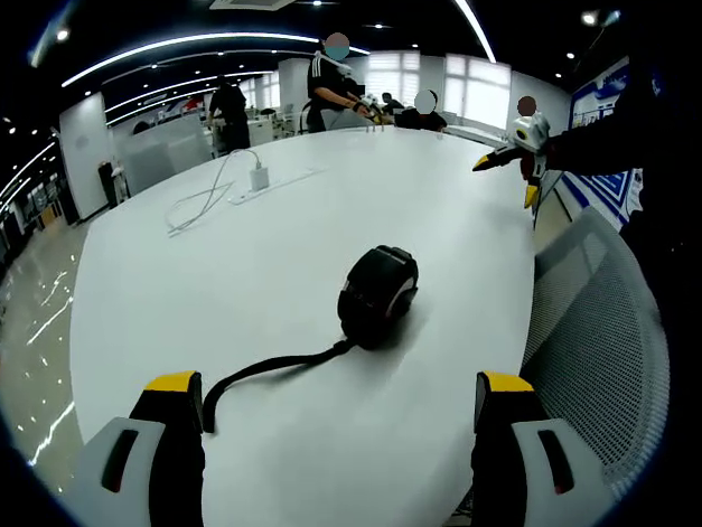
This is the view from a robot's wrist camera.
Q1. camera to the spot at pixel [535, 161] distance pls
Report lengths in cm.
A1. The camera is separated from the spot at pixel [535, 161] by 32.3 centimeters.

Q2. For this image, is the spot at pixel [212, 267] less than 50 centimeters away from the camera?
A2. Yes

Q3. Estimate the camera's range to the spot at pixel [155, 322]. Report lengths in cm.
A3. The depth at the spot at pixel [155, 322] is 22.6 centimeters.

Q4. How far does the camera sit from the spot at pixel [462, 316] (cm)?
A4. As far as I can tell, the spot at pixel [462, 316] is 25.9 centimeters from the camera.

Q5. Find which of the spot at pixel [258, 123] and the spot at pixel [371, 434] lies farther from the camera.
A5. For the spot at pixel [258, 123] versus the spot at pixel [371, 434], the deeper object is the spot at pixel [258, 123].

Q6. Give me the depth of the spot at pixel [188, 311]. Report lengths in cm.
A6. The picture puts the spot at pixel [188, 311] at a depth of 24.8 centimeters.

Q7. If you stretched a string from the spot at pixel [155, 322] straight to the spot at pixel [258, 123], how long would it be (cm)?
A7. distance from the spot at pixel [155, 322] to the spot at pixel [258, 123] is roughly 408.1 centimeters

